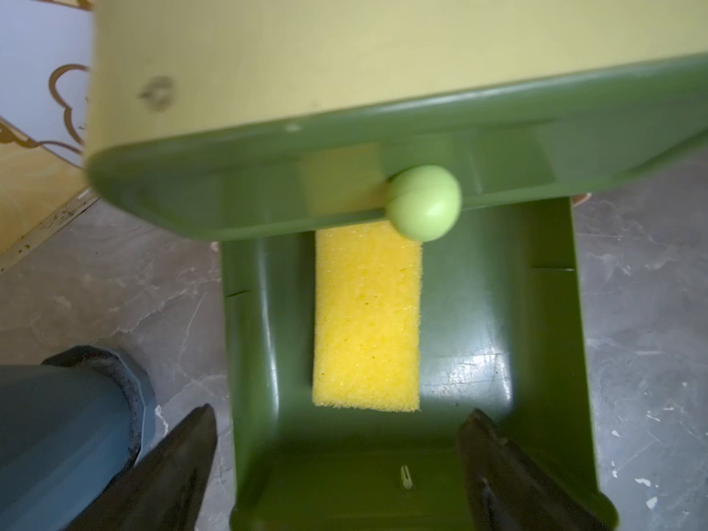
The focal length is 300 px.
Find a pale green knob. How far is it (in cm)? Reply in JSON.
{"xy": [424, 202], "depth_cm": 9.1}
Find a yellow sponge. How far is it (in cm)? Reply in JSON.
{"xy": [367, 317], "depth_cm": 18.7}
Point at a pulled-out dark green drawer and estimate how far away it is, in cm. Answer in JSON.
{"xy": [548, 322], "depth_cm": 17.9}
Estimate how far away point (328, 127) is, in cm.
6.8
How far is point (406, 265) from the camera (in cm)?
18.7
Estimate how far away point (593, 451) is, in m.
0.151
